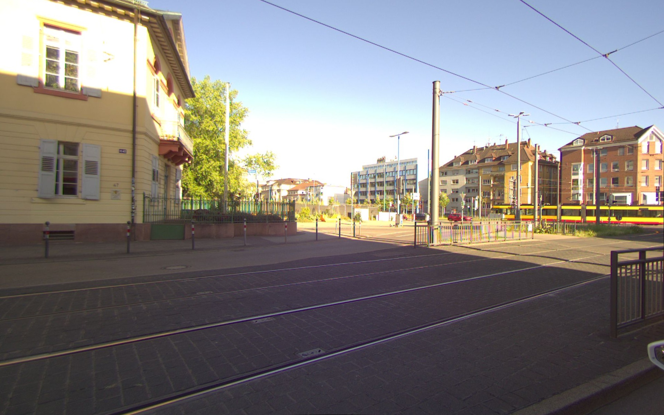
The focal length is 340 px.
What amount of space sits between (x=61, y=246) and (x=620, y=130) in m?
99.1

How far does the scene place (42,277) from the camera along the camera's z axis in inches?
271

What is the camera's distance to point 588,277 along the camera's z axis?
24.0ft

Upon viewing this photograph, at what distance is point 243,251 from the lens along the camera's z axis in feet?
36.5

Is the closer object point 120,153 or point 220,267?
point 220,267

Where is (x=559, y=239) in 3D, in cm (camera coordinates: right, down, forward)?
(1084, 139, 1643)

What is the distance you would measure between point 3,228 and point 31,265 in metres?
5.33

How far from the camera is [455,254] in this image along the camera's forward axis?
1044 centimetres

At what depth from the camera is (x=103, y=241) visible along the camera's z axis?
12.8 m

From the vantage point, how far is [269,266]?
318 inches

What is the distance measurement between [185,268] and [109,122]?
29.4 feet

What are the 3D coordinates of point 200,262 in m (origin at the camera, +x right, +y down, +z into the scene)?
(-3.48, 1.31, 8.85)

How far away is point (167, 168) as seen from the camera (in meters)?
19.2

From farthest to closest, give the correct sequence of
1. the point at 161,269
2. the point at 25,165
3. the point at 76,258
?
the point at 25,165 → the point at 76,258 → the point at 161,269

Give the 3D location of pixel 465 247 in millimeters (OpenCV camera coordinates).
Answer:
(4792, 1335, 12491)

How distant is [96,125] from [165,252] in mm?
6105

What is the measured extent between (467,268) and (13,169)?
15.1 meters

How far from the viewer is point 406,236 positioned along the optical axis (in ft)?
58.0

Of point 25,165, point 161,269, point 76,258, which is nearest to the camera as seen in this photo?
point 161,269

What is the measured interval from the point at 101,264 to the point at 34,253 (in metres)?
3.04

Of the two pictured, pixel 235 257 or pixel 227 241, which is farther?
pixel 227 241

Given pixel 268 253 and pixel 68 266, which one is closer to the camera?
pixel 68 266

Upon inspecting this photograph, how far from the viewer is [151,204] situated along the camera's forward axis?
15866 millimetres
